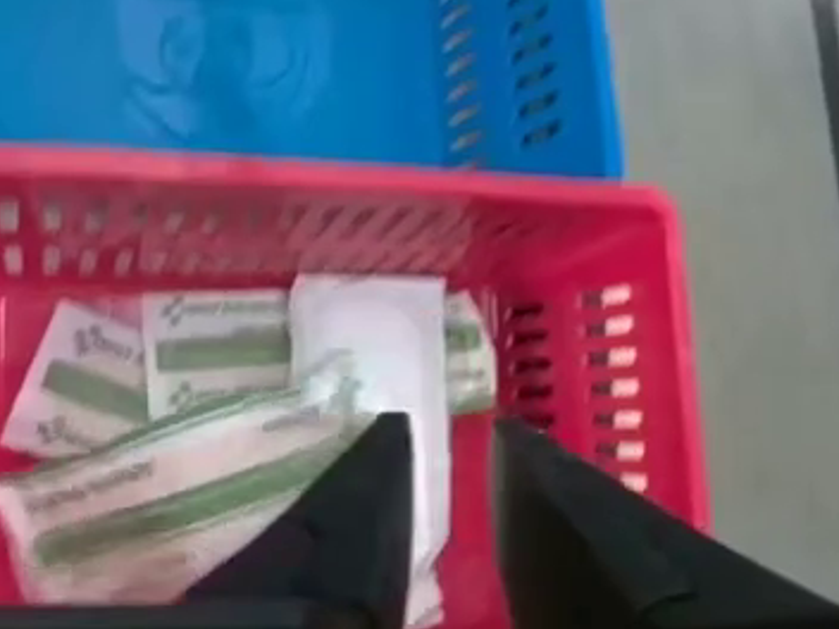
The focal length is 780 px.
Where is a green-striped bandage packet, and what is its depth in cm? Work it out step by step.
Location: (82, 396)
Opposite edges: (30, 369), (147, 418)
Size in pixels = sqrt((147 - 30)^2 + (418 - 369)^2) = 127 px
True size ≈ 2.6 cm
Depth = focal length * true size / size in pixels = 780 * 2.6 / 127 = 16.0 cm
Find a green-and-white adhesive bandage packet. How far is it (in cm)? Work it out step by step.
Location: (215, 332)
Opposite edges: (145, 356), (290, 346)
Size in pixels = sqrt((290 - 145)^2 + (356 - 346)^2) = 145 px
True size ≈ 3.3 cm
Depth = focal length * true size / size in pixels = 780 * 3.3 / 145 = 17.8 cm
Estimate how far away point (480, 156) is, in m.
0.198
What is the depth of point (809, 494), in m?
1.406
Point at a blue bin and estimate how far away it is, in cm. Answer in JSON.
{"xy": [306, 20], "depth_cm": 20.1}
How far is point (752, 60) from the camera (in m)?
1.518
